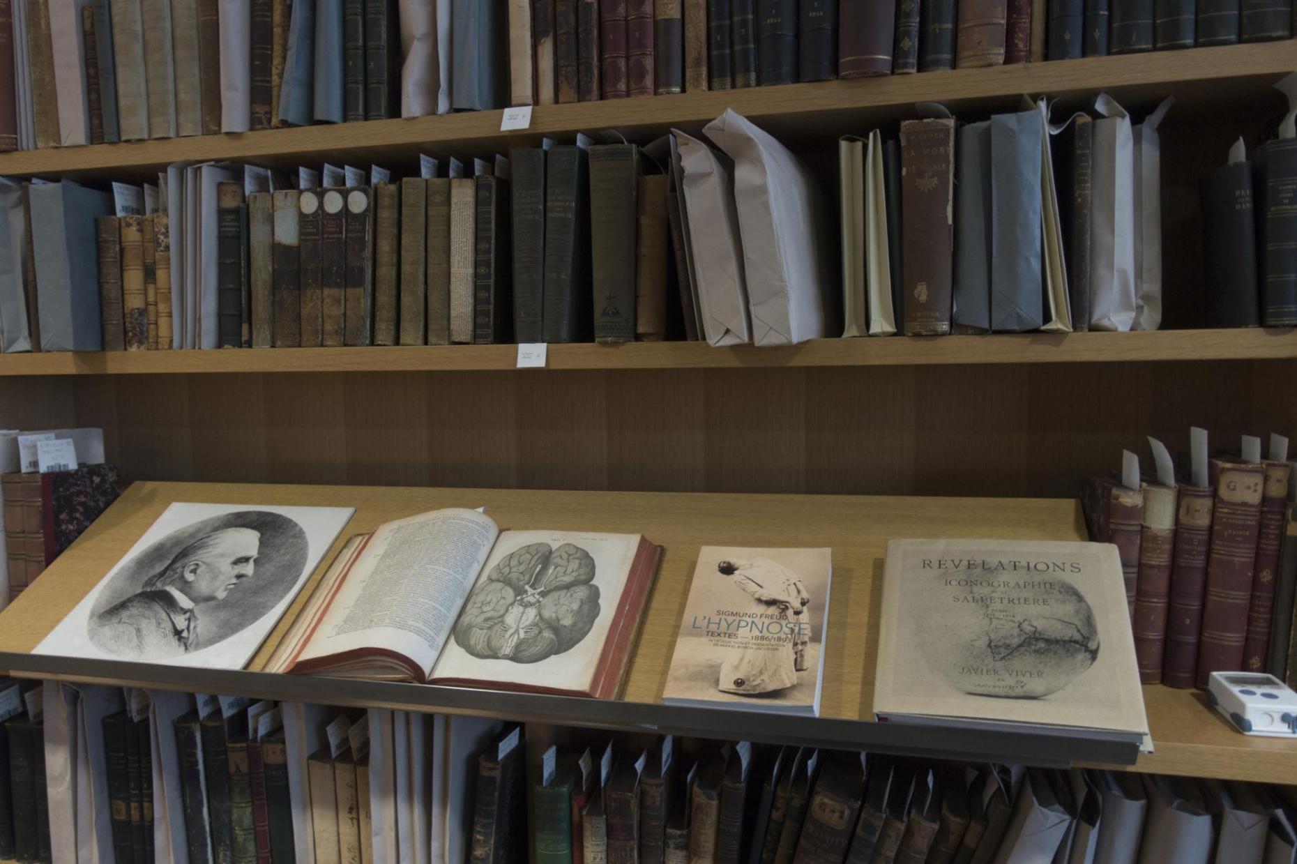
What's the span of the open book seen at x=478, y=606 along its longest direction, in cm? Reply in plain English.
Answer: The true length of the open book seen at x=478, y=606, not its pixel size, is 36.7 cm.
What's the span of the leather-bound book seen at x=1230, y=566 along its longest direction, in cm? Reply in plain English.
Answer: The true length of the leather-bound book seen at x=1230, y=566, not its pixel size, is 21.6 cm.
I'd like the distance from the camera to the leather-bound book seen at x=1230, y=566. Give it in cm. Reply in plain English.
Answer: The leather-bound book seen at x=1230, y=566 sits 103.3 cm from the camera.
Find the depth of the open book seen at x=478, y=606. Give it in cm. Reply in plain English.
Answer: The distance from the camera to the open book seen at x=478, y=606 is 114.8 cm.
